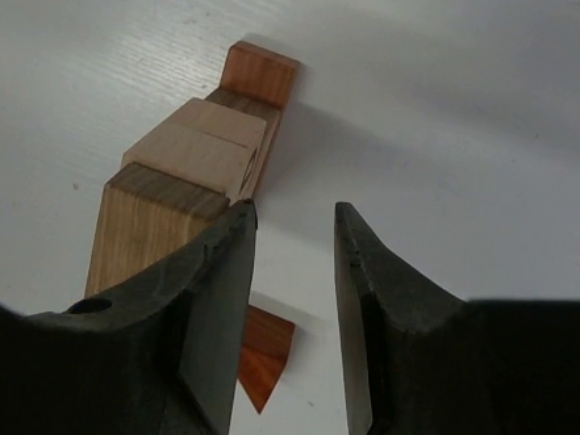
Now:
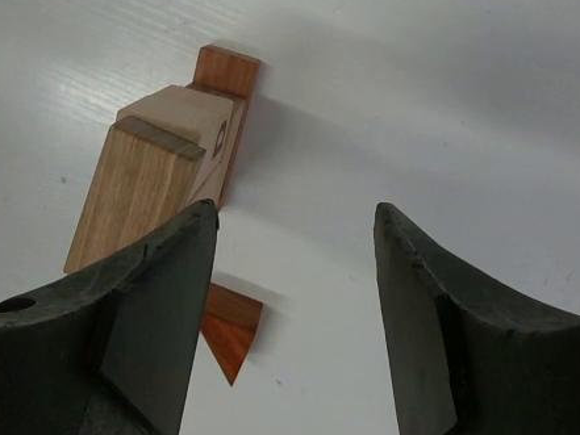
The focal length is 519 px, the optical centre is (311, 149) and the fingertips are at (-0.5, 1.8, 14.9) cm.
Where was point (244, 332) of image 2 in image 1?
[272, 360]
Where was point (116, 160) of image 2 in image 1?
[117, 226]
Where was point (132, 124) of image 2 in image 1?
[134, 176]
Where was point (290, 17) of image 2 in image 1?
[333, 9]
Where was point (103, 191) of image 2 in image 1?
[106, 262]
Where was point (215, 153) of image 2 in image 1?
[242, 185]
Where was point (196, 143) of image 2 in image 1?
[217, 192]
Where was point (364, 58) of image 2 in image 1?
[422, 59]
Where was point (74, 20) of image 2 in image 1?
[80, 7]
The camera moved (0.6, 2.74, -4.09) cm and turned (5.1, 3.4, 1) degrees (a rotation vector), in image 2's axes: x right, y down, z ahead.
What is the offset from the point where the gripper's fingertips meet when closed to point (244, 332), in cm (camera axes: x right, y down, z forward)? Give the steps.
In image 1: (272, 360)
Lens distortion: small
Without the rotation = (272, 360) rotated by (-5.1, -3.4, -1) degrees = (243, 419)
Shift in y = 419 - 332 = 87 px
Pixels from centre = 419 - 149 = 270 px
Depth = (focal length * move down - pixels from centre * move ahead) / shift = (519 * 2.74 - 270 * (-4.09)) / 87 = (1422.06 - (-1104.3)) / 87 = 2526.36 / 87 = 29.0 cm
Right of the camera = (x - centre x) * depth / focal length = (244 - 311) * 29.0 / 519 = -3.7 cm
Down from the camera = (y - centre y) * depth / focal length = (332 - 149) * 29.0 / 519 = 10.2 cm
From the fingertips = (right, down, depth) - fingertips = (-3.7, 10.2, 29.0) - (-0.5, 1.8, 14.9) = (-3.2, 8.4, 14.1) cm
Would closing now pinch that exact spot? no
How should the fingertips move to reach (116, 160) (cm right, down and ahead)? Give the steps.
In image 1: (117, 226)
Lens distortion: small
Without the rotation = (117, 226) rotated by (-5.1, -3.4, -1) degrees = (79, 280)
Shift in y = 280 - 160 = 120 px
Pixels from centre = 280 - 149 = 131 px
Depth = (focal length * move down - pixels from centre * move ahead) / shift = (519 * 2.74 - 131 * (-4.09)) / 120 = (1422.06 - (-535.79)) / 120 = 1957.85 / 120 = 16.3 cm
Right of the camera = (x - centre x) * depth / focal length = (116 - 311) * 16.3 / 519 = -6.1 cm
Down from the camera = (y - centre y) * depth / focal length = (160 - 149) * 16.3 / 519 = 0.3 cm
From the fingertips = (right, down, depth) - fingertips = (-6.1, 0.3, 16.3) - (-0.5, 1.8, 14.9) = (-5.6, -1.5, 1.4) cm
Would closing now pinch that exact spot? no
